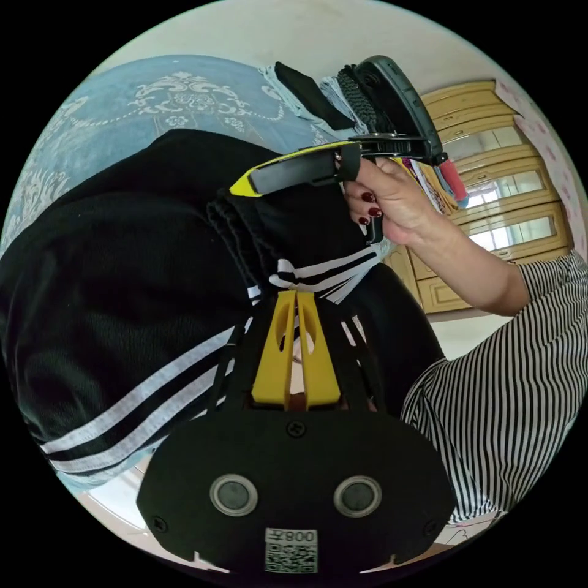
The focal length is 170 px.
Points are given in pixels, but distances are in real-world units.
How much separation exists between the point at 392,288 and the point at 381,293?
44 millimetres

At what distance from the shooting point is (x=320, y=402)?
2.45 inches

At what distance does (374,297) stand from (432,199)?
0.612 meters

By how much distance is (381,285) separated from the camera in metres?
0.557

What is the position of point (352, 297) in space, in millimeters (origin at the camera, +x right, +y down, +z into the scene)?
(206, -10, 629)

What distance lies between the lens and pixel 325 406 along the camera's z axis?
62 mm

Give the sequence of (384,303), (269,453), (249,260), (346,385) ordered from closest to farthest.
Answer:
1. (269,453)
2. (346,385)
3. (249,260)
4. (384,303)

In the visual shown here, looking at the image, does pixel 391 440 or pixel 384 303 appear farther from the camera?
pixel 384 303

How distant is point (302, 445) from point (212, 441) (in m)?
0.030

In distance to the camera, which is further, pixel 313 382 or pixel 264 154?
pixel 264 154

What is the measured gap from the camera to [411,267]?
179.4cm

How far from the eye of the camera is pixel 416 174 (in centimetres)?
57.4

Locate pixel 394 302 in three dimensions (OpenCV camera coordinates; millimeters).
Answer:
(323, 6, 525)

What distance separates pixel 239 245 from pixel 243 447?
0.688 ft

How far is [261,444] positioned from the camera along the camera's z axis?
0.042 metres

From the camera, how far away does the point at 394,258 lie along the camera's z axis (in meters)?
1.870

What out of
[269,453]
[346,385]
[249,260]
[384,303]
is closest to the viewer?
[269,453]

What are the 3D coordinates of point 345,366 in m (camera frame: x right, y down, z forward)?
(0.022, 0.030, 0.074)

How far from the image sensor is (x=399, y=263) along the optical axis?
1877 millimetres

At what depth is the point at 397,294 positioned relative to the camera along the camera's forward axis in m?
0.526

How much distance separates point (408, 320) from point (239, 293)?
519mm

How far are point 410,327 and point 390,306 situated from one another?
9.7cm

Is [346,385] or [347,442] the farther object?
[346,385]
